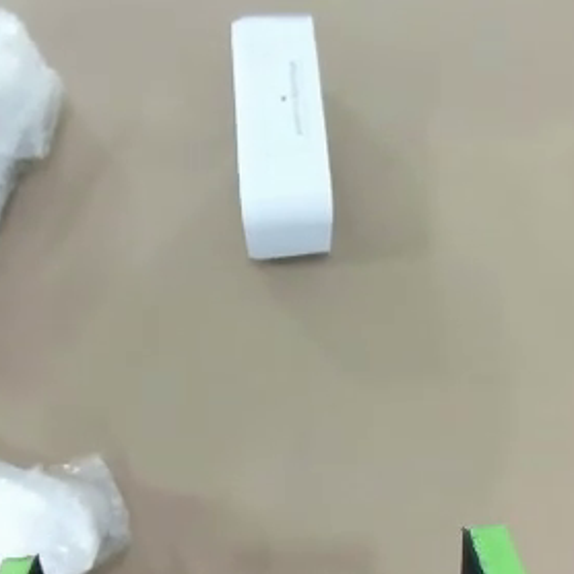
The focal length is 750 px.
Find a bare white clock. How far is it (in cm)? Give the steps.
Location: (281, 133)
Opposite edges: (237, 140), (325, 133)
Size in the image = sqrt((325 - 237)^2 + (140 - 133)^2) = 88 px
Real size ≈ 4.7 cm
Distance from the camera = focal length * real size / size in the image = 750 * 4.7 / 88 = 40.1 cm
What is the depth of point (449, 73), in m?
0.464
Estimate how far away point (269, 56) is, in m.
0.398
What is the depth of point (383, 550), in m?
0.392
